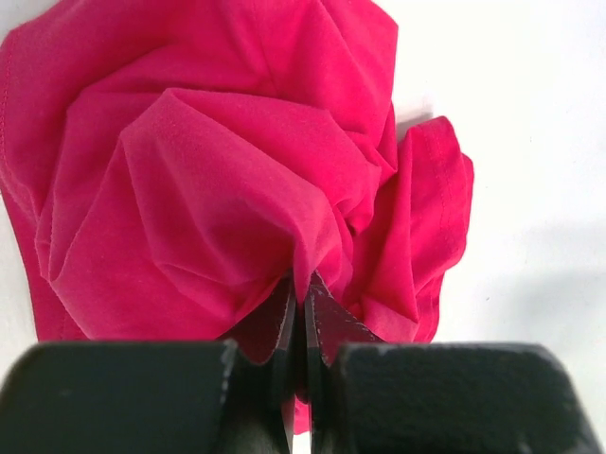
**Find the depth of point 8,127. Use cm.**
16.7

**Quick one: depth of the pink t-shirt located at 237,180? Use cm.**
14.0

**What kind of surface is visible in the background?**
The background is a plain white surface.

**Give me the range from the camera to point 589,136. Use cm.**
31.0

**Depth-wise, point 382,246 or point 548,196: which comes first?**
point 382,246

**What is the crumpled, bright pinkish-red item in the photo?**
A piece of fabric, possibly clothing

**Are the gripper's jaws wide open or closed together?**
Closed, or nearly closed

